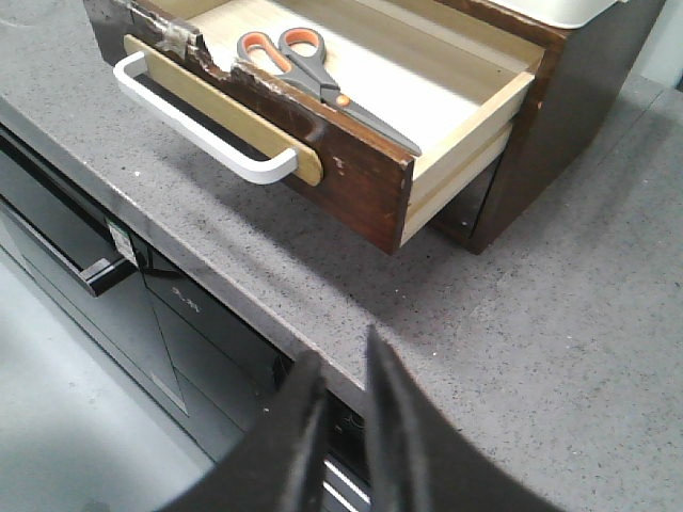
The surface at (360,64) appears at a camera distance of 45.6 cm.
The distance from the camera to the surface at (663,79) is 71.3 cm.
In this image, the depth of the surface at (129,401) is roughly 127.3 cm.
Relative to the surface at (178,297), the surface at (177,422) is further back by 62.4 cm.
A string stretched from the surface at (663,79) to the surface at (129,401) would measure 124.7 cm.
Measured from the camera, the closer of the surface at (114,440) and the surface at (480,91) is the surface at (480,91).
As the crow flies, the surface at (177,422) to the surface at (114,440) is 14.2 cm.
